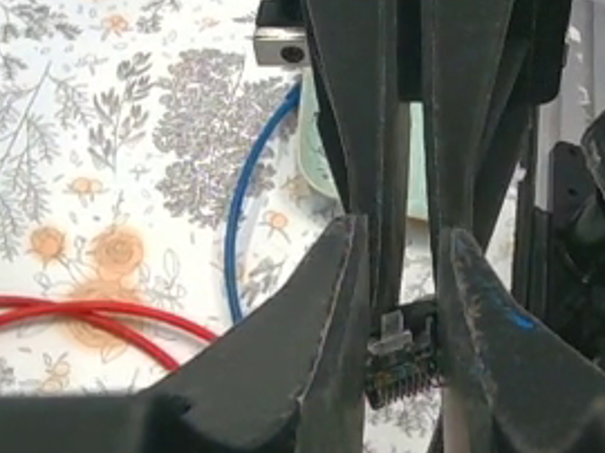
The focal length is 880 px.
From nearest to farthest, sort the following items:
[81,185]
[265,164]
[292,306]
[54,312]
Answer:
[292,306]
[54,312]
[81,185]
[265,164]

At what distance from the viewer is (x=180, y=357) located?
0.501m

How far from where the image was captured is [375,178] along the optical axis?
0.544ft

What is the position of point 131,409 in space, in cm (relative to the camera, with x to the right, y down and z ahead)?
(-0.7, 0.7, 3.6)

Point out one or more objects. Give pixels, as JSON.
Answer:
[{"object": "small black plug", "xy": [402, 357]}]

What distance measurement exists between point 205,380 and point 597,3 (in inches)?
30.59

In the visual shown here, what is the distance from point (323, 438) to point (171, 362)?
427 millimetres

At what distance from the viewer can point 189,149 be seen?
58.4 cm

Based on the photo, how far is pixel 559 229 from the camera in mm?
586

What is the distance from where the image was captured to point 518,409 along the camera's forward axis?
0.238ft

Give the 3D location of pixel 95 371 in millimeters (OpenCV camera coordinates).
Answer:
(-107, 75, 488)

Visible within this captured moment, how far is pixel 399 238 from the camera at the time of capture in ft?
0.556

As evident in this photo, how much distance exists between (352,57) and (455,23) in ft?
0.067

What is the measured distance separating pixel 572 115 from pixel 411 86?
1.814 ft

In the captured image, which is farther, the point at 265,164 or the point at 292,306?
the point at 265,164

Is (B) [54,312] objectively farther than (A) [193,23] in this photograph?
No

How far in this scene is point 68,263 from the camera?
0.519 metres

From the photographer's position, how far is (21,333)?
0.491m
